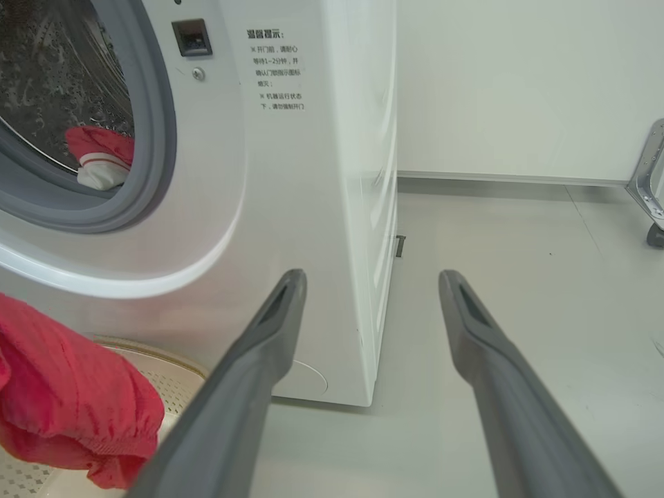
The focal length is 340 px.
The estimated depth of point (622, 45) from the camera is 63.6 cm.
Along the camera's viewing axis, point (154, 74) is 25.7 cm out.
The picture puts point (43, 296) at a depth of 43.8 cm.
